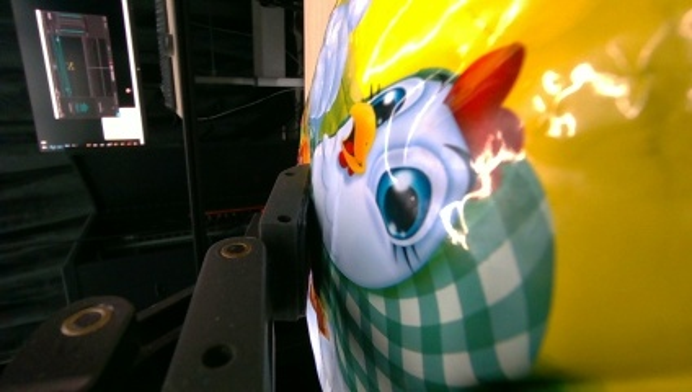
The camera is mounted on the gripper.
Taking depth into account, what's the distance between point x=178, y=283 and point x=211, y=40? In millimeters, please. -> 1178 mm
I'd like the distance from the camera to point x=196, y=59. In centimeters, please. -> 173.0 cm
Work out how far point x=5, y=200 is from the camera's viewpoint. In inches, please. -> 63.9 in
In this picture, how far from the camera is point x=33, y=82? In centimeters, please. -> 129.4 cm
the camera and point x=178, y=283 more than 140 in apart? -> no
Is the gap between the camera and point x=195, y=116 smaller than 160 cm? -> yes
